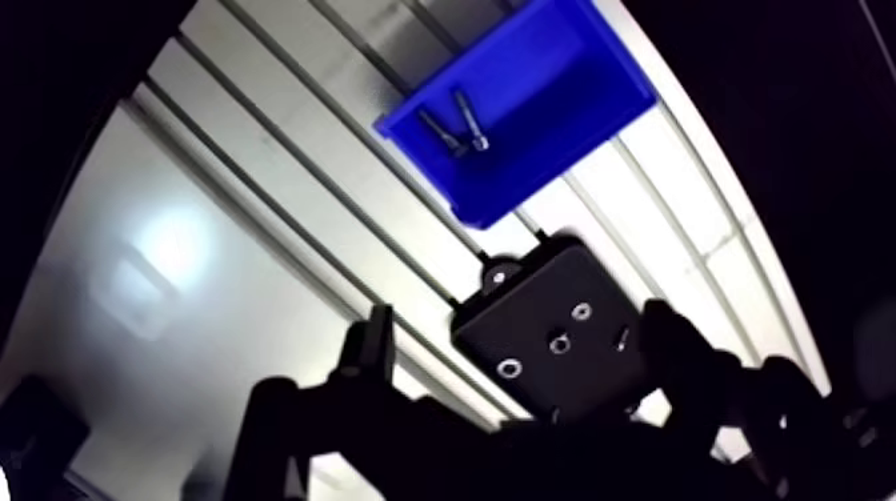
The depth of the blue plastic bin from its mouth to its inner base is 2.8 inches.
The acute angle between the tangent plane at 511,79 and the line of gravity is 87 deg.
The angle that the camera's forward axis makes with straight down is 24 deg.
